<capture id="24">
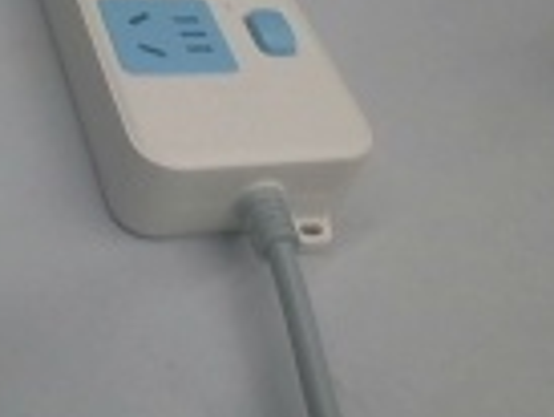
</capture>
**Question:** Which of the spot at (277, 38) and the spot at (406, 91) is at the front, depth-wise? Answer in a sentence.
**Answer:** The spot at (277, 38) is nearer the lens.

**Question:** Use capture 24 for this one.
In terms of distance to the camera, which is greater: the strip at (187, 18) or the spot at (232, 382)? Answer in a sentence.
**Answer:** The more distant is the strip at (187, 18).

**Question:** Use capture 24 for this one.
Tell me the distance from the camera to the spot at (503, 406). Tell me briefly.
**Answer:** Around 23.6 cm.

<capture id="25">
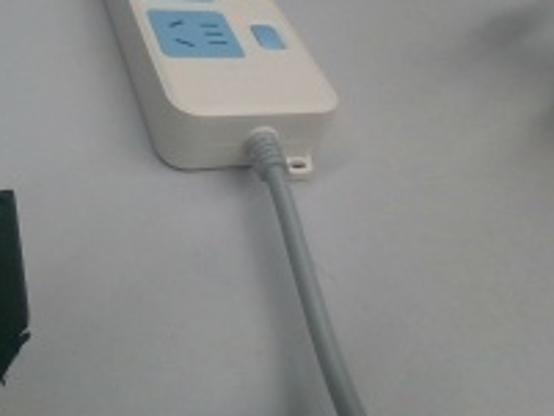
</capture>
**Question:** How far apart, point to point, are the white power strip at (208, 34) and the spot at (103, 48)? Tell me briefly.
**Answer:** 5.4 cm

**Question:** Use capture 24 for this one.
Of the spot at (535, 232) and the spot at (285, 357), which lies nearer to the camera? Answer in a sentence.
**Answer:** The spot at (285, 357) is nearer the lens.

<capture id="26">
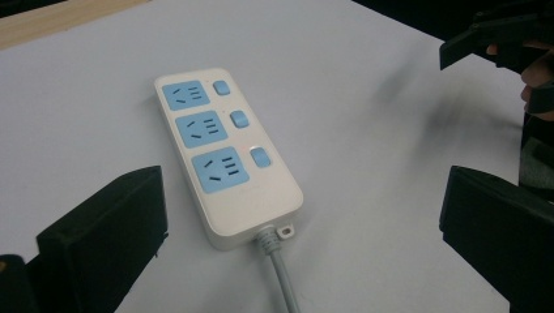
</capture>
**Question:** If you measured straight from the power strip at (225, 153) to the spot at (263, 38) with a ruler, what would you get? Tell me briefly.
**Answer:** Estimated: 22.2 cm.

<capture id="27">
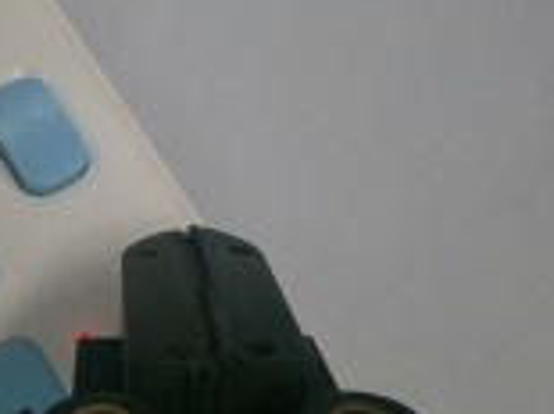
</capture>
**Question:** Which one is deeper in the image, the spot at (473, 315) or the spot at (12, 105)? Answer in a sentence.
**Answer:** My answer is the spot at (473, 315).

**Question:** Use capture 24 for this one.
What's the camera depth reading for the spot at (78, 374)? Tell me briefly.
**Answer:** Around 20.1 cm.

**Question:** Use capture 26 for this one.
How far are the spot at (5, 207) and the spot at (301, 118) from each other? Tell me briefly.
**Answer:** Close to 24.8 cm.

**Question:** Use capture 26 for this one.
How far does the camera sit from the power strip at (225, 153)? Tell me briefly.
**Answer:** Somewhere near 21.8 cm.

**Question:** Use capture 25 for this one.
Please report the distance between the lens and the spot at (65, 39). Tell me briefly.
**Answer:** Roughly 26.2 cm.

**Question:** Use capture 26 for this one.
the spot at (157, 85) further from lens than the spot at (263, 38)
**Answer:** no

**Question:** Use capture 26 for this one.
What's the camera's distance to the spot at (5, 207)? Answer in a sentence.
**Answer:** It's 19.4 cm away.

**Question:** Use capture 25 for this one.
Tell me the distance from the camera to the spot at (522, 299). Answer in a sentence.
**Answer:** Its depth is about 23.2 cm.

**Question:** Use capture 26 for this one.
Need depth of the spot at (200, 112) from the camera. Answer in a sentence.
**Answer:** It's about 23.9 cm away.

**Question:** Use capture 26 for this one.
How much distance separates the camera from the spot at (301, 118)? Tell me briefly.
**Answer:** 29.7 cm.

